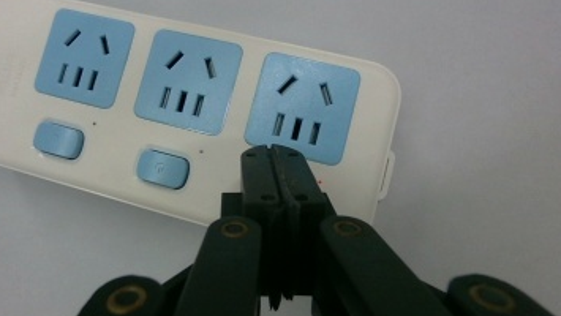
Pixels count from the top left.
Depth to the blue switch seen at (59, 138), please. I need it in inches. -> I'd say 5.0 inches.
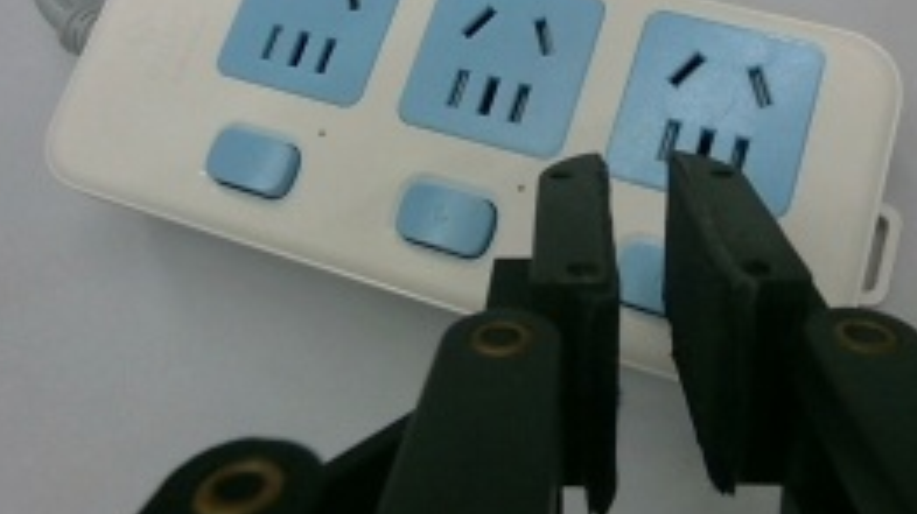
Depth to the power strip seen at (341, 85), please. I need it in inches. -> I'd say 6.0 inches.
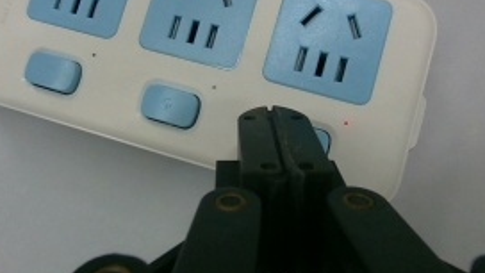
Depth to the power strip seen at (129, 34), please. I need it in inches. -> I'd say 5.1 inches.
